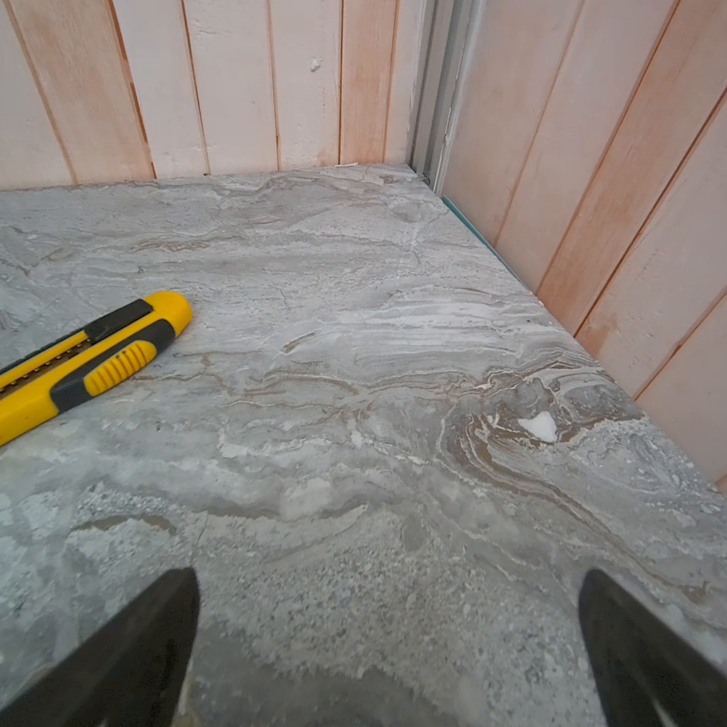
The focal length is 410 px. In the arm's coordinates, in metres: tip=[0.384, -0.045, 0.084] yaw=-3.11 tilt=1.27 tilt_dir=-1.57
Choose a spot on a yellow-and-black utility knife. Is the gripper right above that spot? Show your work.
Yellow-and-black utility knife: pixel (19, 391)
Going straight down, the gripper lands at: (371, 669)
Gap right in the picture ≈ -0.163 m
Gap up in the picture ≈ 0.087 m
Picture right, in the arm's axes = (cos(yaw), sin(yaw)) = (cos(-3.11), sin(-3.11)) = (-1.000, -0.032)
Picture up, in the arm's axes = (-sin(yaw), cos(yaw)) = (0.032, -1.000)
Move = gap right × picture right + gap up × picture up = -0.163 × (-1.000, -0.032) + 0.087 × (0.032, -1.000) = (0.166, -0.082) m
New position = tip + move = (0.384, -0.045) + (0.166, -0.082) = (0.550, -0.127) m
Length of the move = √(0.166² + (-0.082)²) = 0.185 m
Lined up (within 0.02 m)? 0.185 ≥ 0.02, so no
